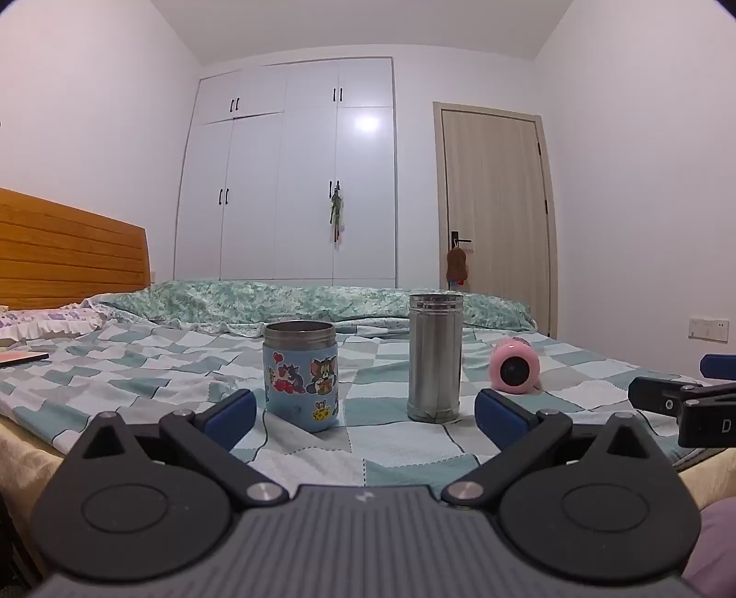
<question>Let me check the distance from the blue cartoon cup at (302, 375) to the tall steel cup at (435, 358). Tell me briefly.</question>
<answer>They're about 0.15 m apart.</answer>
<question>Range to the spot at pixel (465, 92)? Tell me briefly.</question>
<answer>2.35 m, roughly.</answer>
<question>Identify the one closer to the camera: the tall steel cup at (435, 358) or the spot at pixel (513, 193). Tell me briefly.</question>
<answer>Closer: the tall steel cup at (435, 358)</answer>
<question>Please tell me the depth of the blue cartoon cup at (302, 375) as seen from the camera. Tell me briefly.</question>
<answer>Depth: 0.34 m.</answer>
<question>the depth at the spot at pixel (143, 112)? Tell me briefly.</question>
<answer>Depth: 1.76 m.</answer>
<question>Looking at this photo, is the spot at pixel (623, 142) farther from the camera than the spot at pixel (163, 278)?</question>
<answer>Nope.</answer>
<question>In this picture, how far from the camera is the spot at pixel (98, 161)? Tell me briefly.</question>
<answer>Its depth is about 1.44 m.</answer>
